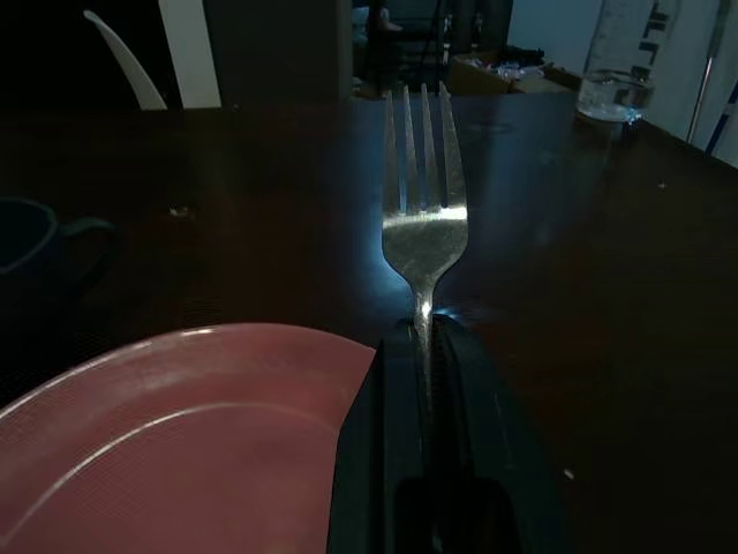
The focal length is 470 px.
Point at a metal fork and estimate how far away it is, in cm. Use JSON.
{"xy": [423, 233], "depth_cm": 12.1}
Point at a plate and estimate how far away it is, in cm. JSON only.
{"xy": [188, 441], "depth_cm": 19.1}
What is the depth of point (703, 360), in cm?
23.3
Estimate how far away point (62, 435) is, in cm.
18.2
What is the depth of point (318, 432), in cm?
19.3
